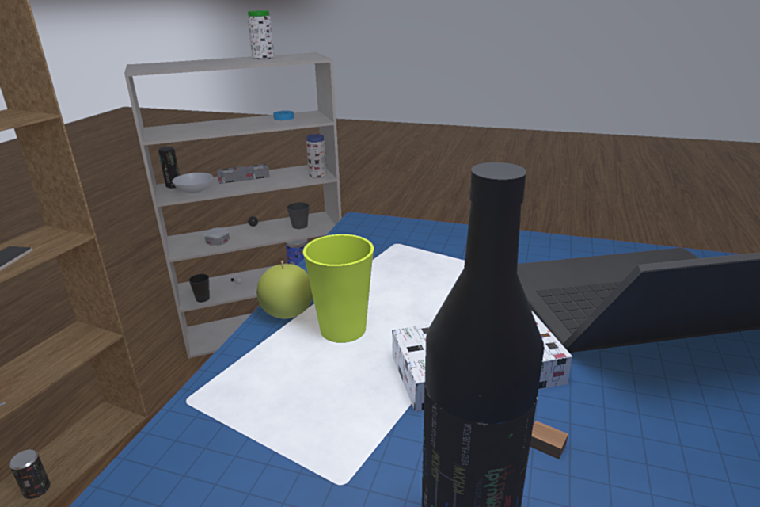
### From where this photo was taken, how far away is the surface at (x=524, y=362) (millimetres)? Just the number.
322

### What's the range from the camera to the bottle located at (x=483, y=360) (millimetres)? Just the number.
318

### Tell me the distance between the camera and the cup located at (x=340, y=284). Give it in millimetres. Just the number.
611

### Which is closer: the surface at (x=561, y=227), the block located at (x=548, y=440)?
block located at (x=548, y=440)

